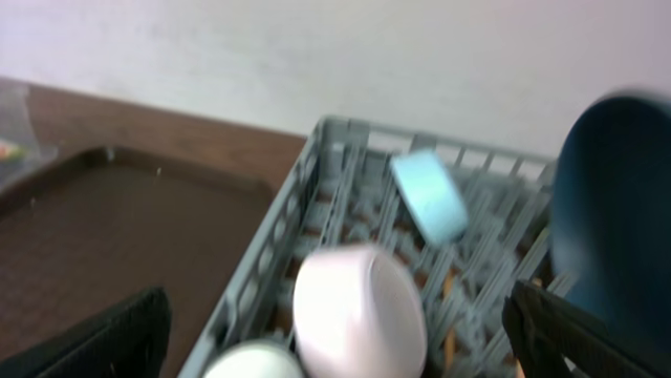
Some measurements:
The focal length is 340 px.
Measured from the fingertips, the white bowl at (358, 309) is 129 millimetres away.
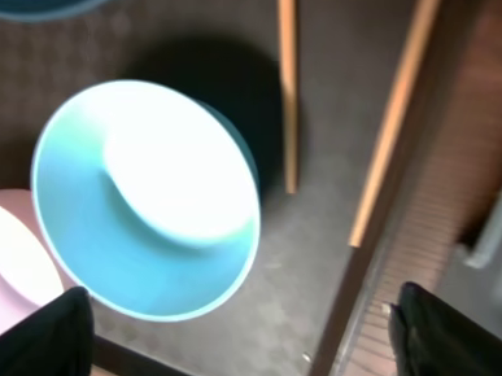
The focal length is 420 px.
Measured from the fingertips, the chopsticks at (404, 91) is 145 millimetres away.
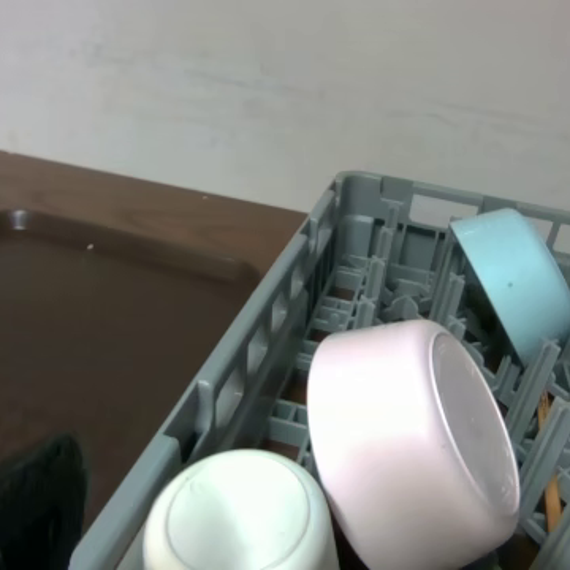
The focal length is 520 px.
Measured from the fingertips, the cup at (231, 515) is 85 millimetres away.
